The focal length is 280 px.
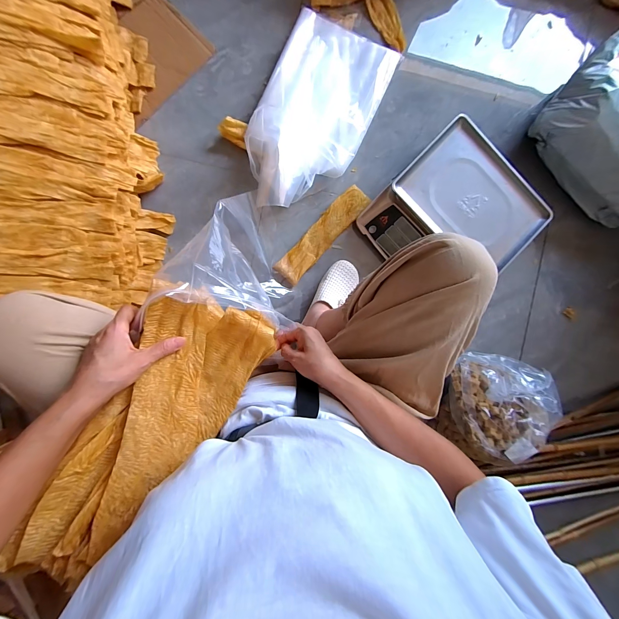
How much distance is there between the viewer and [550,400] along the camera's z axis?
2.089ft

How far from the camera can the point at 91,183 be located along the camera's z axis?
0.561 m

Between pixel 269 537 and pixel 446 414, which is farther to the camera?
pixel 446 414

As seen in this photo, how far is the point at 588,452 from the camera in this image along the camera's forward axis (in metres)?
0.779

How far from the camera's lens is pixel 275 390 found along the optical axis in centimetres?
39.5

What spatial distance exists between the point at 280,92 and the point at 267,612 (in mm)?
849

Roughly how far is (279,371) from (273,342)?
0.071 meters

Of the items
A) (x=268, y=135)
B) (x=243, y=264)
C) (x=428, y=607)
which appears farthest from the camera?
(x=268, y=135)

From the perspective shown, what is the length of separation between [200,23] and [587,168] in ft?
3.294

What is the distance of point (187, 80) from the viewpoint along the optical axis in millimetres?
693

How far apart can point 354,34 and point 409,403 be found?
0.872 m

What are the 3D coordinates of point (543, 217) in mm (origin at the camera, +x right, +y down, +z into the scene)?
(547, -216, 659)

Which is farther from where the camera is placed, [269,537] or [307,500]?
[307,500]

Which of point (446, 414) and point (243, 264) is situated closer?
point (243, 264)

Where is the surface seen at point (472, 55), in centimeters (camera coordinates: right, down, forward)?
(43.5, -67.9, 75.4)

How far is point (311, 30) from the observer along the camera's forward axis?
26.84 inches

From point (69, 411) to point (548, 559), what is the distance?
44.4 centimetres

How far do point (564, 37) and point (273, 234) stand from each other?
3.218 feet

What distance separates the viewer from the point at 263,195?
68.0 centimetres

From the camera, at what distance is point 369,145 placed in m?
0.737

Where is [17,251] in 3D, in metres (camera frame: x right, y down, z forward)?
(-0.534, -0.106, 0.516)

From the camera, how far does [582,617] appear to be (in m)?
0.186

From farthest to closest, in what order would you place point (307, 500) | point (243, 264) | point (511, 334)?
point (511, 334) > point (243, 264) > point (307, 500)
